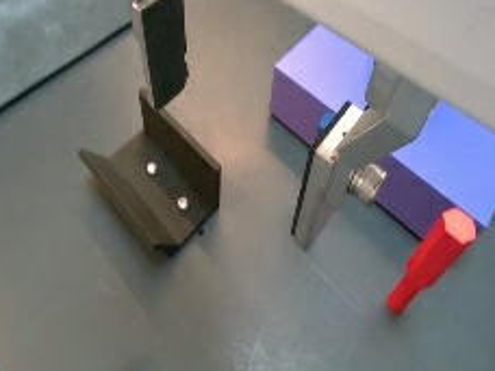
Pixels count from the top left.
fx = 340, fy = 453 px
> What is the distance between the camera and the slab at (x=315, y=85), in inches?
14.1
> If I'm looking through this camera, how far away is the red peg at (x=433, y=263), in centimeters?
24.6
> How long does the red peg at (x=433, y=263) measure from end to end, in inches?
3.8
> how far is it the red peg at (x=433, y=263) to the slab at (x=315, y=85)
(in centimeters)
18.0
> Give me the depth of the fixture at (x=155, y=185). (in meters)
0.361
